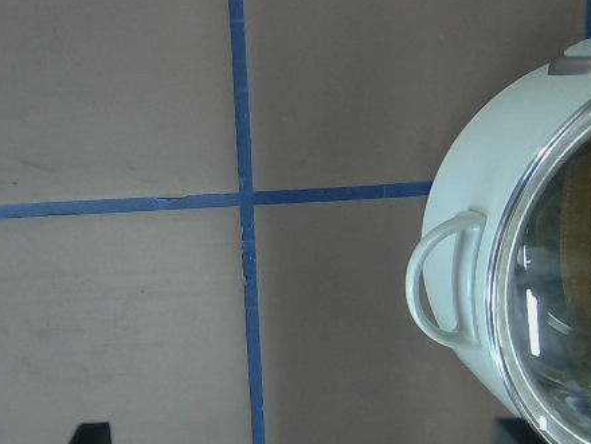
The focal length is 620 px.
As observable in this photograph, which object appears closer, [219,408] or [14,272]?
[14,272]

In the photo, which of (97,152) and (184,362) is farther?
(184,362)

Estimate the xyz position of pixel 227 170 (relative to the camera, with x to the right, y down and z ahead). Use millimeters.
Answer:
(-47, -36, 431)

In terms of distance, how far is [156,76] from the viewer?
415 mm

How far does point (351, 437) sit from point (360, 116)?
24.0 cm

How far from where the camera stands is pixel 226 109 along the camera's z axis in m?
0.423

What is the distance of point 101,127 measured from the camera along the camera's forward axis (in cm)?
41.9

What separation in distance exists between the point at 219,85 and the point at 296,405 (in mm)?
241

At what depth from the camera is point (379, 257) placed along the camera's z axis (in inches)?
17.76

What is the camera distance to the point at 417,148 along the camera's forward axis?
1.435ft

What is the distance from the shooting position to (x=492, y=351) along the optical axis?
32.0 cm

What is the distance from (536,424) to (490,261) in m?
0.091

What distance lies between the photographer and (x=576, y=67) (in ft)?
1.135

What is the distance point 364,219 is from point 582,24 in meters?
0.195

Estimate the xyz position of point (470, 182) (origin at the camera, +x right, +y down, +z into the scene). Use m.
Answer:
(0.099, -0.023, 0.359)

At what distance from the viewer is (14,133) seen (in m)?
0.415

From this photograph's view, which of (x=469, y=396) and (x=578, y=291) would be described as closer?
(x=578, y=291)

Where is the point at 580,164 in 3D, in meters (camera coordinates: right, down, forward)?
(0.178, -0.036, 0.401)

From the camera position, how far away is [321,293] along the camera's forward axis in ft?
1.488

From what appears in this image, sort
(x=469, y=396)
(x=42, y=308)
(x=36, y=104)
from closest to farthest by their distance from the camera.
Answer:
(x=36, y=104) < (x=42, y=308) < (x=469, y=396)

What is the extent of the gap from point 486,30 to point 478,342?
21.6 cm

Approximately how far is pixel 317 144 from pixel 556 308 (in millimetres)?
190

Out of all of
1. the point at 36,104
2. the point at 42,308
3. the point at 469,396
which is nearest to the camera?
the point at 36,104
